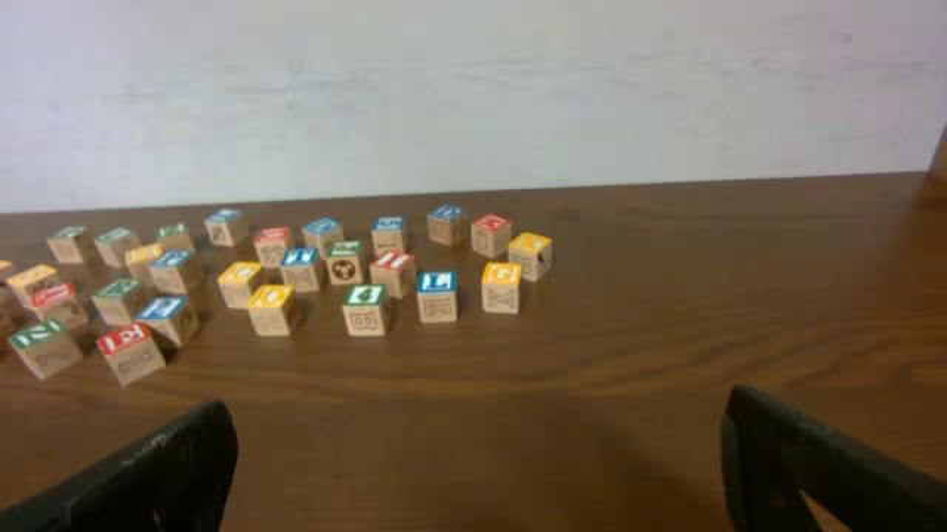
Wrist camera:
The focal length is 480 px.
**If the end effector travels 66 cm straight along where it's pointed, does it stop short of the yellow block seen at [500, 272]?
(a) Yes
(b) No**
b

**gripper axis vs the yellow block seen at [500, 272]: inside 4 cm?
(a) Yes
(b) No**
b

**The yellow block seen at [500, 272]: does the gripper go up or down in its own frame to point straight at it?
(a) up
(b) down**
b

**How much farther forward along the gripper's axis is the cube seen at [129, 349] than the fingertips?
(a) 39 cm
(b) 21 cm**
b

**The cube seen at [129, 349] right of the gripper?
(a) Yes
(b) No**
b

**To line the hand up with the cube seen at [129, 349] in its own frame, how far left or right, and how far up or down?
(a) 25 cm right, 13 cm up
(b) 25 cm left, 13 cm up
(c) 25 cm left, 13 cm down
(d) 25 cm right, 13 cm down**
c

